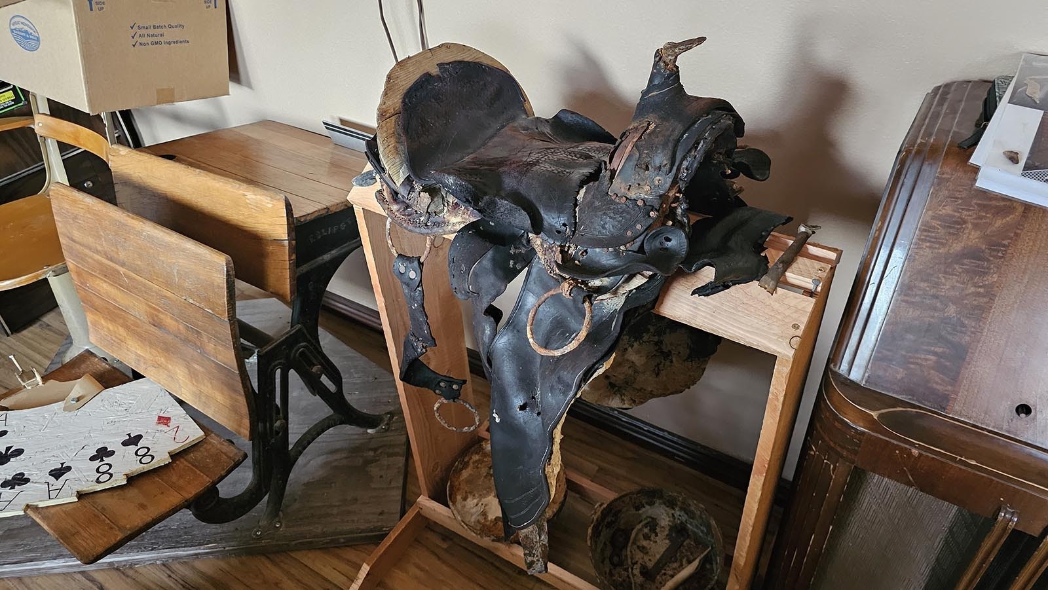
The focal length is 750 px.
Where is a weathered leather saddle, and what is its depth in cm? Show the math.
Position in the image: (555, 235)
Opposite edges: (530, 570), (665, 46)
Span in pixels = sqrt((665 - 530)^2 + (570 - 46)^2) = 541 px
Physical span ≈ 68.1 cm
Depth = focal length * physical span / span in pixels = 750 * 68.1 / 541 = 94.4 cm
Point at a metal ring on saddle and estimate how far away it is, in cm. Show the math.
Position in the image: (574, 340)
Opposite edges: (536, 351), (587, 295)
Span in pixels = sqrt((587 - 536)^2 + (351 - 295)^2) = 76 px
Physical span ≈ 9.0 cm
Depth = focal length * physical span / span in pixels = 750 * 9.0 / 76 = 88.8 cm
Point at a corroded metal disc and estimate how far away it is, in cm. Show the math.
Position in the image: (652, 363)
Opposite edges: (583, 398), (710, 333)
Span in pixels = sqrt((710 - 583)^2 + (398 - 333)^2) = 143 px
Physical span ≈ 24.7 cm
Depth = focal length * physical span / span in pixels = 750 * 24.7 / 143 = 129.5 cm
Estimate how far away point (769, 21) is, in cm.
111.6
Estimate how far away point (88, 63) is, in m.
1.44
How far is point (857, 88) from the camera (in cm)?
109.6
